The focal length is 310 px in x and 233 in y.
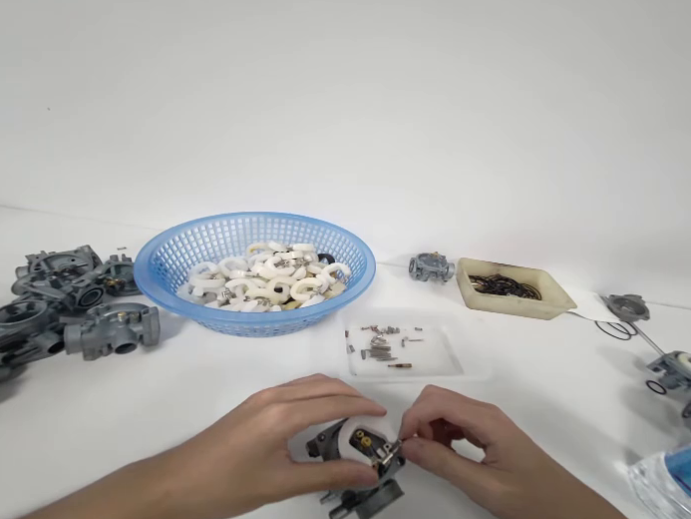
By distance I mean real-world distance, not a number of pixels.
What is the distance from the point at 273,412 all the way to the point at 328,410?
0.115ft

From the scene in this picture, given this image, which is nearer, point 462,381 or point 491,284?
point 462,381

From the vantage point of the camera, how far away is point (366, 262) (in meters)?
0.431

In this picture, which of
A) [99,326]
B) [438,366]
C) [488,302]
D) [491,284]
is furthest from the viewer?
[491,284]

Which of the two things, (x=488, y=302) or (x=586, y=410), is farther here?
(x=488, y=302)

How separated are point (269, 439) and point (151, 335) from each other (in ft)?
0.730

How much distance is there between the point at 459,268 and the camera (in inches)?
21.83

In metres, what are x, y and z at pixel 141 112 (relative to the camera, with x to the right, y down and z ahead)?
(-0.626, -0.598, 0.944)

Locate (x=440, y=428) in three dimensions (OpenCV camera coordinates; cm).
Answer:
(8.1, 18.5, 27.7)

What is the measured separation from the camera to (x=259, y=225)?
1.714ft

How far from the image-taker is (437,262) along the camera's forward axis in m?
0.532

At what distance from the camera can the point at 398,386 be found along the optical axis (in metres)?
0.356

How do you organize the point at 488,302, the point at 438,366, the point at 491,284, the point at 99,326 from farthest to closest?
1. the point at 491,284
2. the point at 488,302
3. the point at 438,366
4. the point at 99,326

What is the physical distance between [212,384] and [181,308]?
106 mm

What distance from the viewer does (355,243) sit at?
473mm

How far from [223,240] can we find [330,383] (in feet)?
1.127

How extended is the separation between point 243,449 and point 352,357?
0.640 ft

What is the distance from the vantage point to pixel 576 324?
20.33 inches

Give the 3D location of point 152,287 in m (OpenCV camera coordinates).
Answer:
(-0.195, 0.036, 0.340)

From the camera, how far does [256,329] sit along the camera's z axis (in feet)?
1.199

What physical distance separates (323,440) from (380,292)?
0.942 ft

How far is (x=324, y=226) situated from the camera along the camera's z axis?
51.3 centimetres
